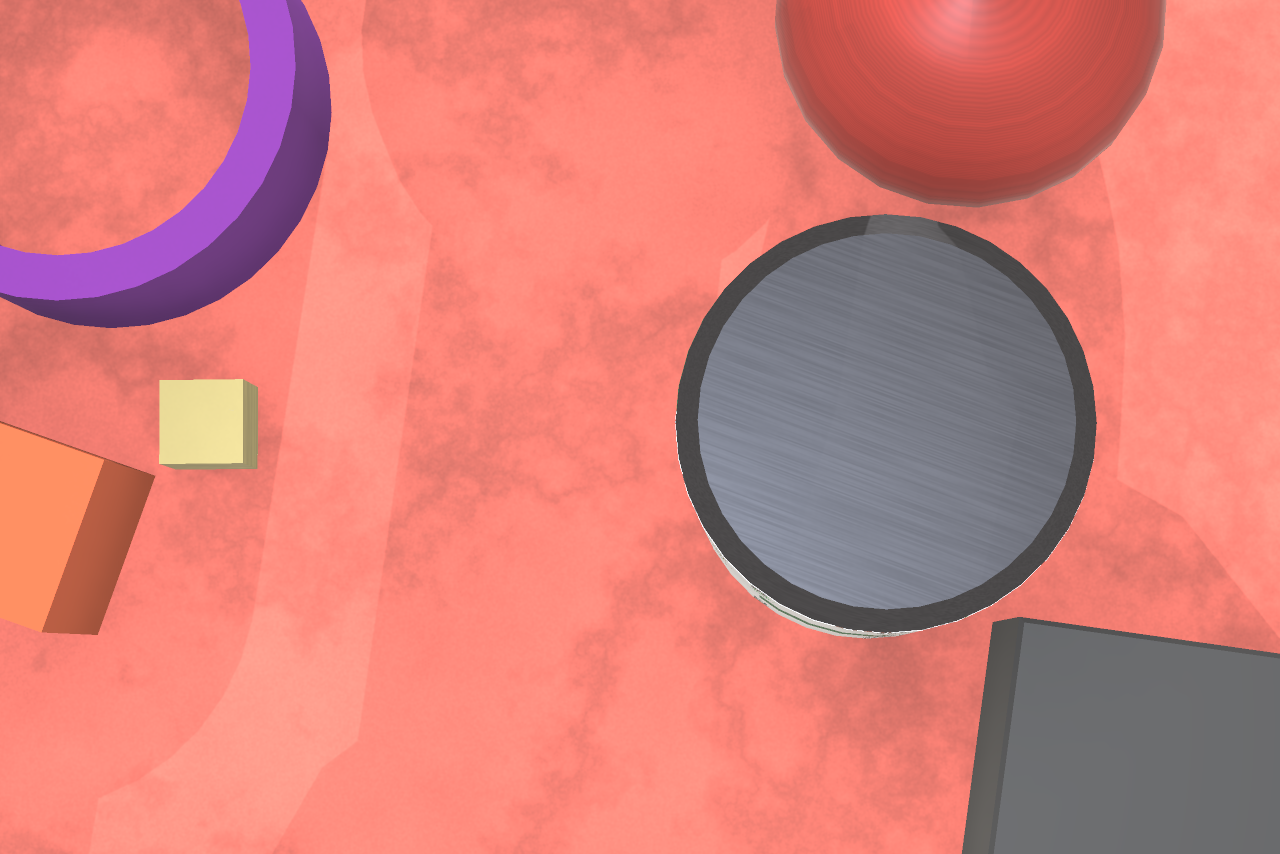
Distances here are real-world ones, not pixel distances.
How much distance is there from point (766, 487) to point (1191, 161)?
162mm

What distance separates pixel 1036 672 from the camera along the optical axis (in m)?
0.544

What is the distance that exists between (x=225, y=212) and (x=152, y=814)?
13.3 centimetres

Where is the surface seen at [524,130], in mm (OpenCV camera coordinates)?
(-25, -64, 627)

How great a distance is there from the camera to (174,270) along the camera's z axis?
58.0cm

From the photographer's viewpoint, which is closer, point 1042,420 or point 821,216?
point 1042,420

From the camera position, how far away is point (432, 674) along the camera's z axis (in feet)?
2.027

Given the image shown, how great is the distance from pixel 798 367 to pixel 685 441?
0.024 metres

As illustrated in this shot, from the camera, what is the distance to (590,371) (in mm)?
622

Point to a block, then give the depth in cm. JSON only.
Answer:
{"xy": [208, 424], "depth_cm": 60.7}

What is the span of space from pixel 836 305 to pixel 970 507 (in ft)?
0.139

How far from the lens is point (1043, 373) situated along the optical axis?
507mm

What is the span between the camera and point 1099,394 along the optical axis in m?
0.616

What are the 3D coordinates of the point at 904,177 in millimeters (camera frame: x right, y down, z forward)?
(52, -49, 576)

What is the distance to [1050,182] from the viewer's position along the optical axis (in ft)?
1.903

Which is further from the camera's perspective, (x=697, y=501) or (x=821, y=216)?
(x=821, y=216)

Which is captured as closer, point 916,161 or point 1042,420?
point 1042,420

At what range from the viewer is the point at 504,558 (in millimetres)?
619
